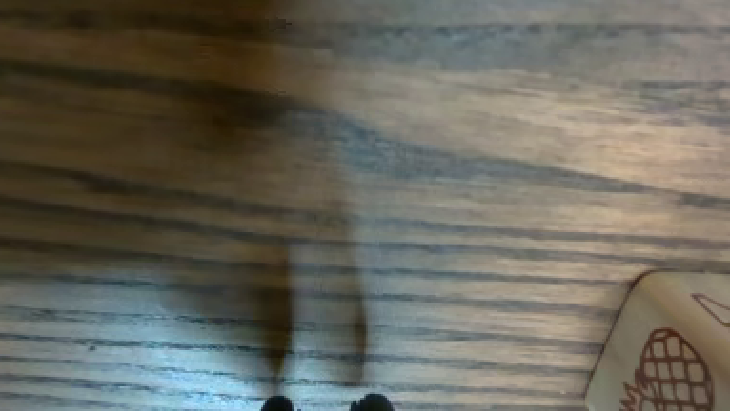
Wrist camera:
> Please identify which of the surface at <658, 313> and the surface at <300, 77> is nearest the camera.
the surface at <300, 77>
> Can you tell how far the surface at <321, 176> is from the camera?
84 millimetres
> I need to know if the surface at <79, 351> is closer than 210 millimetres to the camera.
yes
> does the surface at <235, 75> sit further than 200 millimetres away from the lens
no
